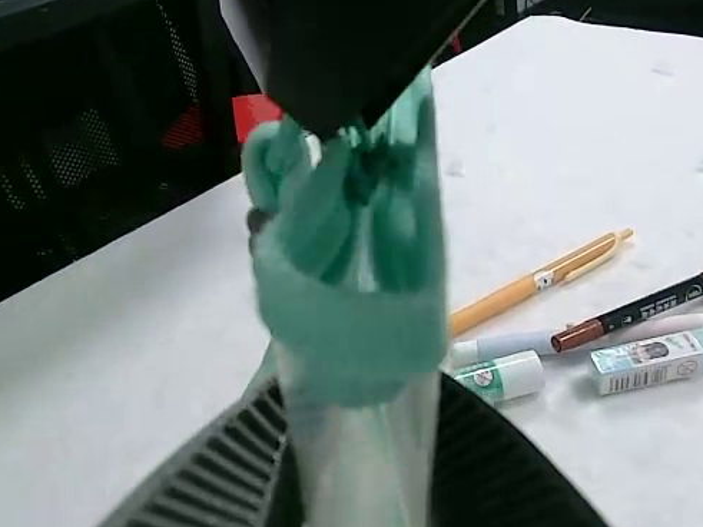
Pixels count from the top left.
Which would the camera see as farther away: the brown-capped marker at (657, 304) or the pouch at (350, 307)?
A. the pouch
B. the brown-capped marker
B. the brown-capped marker
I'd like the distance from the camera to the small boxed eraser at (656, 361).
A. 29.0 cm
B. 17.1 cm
A. 29.0 cm
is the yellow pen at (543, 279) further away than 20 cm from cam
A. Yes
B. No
A. Yes
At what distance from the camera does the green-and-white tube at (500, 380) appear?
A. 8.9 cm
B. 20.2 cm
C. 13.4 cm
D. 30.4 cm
D. 30.4 cm
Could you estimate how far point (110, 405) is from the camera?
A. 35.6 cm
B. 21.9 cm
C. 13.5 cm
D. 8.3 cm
A. 35.6 cm
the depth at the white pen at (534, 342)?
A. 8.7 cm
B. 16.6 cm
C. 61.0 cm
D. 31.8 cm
D. 31.8 cm
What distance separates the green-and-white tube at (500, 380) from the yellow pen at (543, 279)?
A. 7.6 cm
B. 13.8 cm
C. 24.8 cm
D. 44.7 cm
A. 7.6 cm
